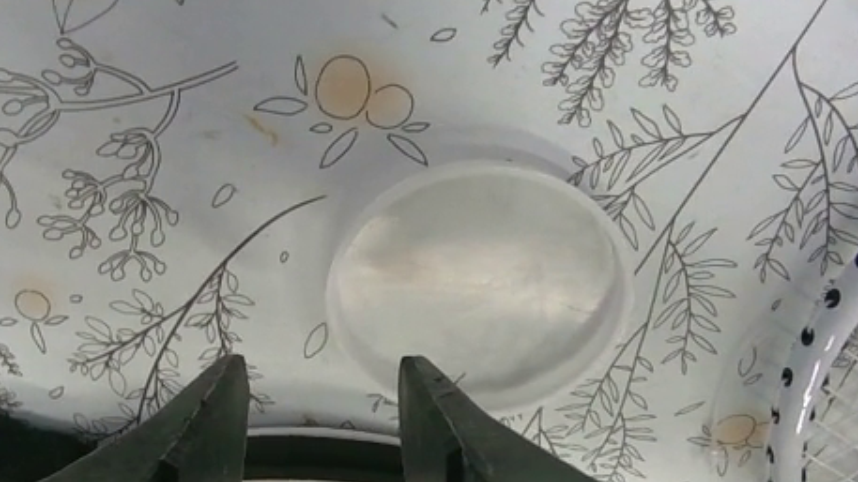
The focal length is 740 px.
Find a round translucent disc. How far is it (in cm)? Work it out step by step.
Position in the image: (479, 276)
Edge pixels: (336, 253), (628, 313)
Span in the image = √((628 - 336)² + (313 - 253)²) = 298 px
Actual span ≈ 6.7 cm
Distance from the camera = focal length · actual span / span in the image = 740 · 6.7 / 298 = 16.6 cm
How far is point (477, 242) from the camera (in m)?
0.161
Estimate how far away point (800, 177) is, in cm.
14.7
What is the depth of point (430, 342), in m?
0.176
